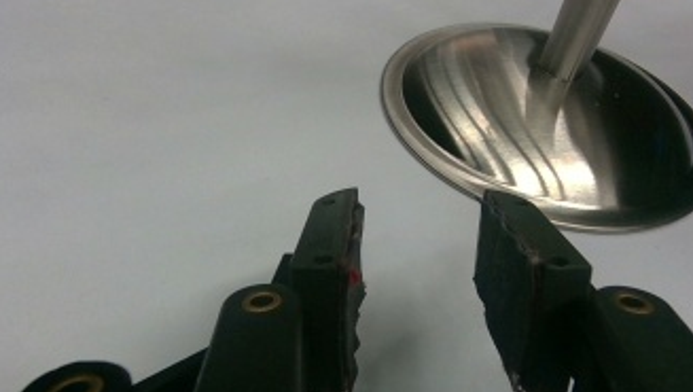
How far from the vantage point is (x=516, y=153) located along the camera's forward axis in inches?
6.95

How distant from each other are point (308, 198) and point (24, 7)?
0.616 feet

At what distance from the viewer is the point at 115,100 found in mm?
192

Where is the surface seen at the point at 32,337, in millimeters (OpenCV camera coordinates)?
(-81, 37, 122)

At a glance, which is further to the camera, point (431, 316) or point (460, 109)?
point (460, 109)

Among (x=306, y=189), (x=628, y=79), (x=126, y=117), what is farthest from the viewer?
(x=628, y=79)

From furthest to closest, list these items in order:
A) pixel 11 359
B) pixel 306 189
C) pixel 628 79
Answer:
pixel 628 79
pixel 306 189
pixel 11 359

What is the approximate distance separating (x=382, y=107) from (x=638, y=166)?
10.7cm

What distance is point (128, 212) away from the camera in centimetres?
15.2

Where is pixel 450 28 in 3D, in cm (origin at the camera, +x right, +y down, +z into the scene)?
(5.4, -8.7, 24.0)

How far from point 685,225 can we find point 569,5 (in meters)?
0.093

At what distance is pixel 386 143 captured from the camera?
7.22 inches

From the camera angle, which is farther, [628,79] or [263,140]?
[628,79]

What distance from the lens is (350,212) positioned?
91 millimetres

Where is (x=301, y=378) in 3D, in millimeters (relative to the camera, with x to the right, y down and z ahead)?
(-6, 24, 60)

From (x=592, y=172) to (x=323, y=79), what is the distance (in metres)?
0.120

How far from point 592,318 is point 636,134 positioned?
0.158 m

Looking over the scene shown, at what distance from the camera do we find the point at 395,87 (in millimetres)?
202

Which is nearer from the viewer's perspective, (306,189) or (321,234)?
(321,234)

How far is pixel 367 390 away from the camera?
0.379 ft

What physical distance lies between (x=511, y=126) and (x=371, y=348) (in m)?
0.113

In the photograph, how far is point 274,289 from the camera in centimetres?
7.3

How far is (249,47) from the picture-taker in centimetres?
22.6
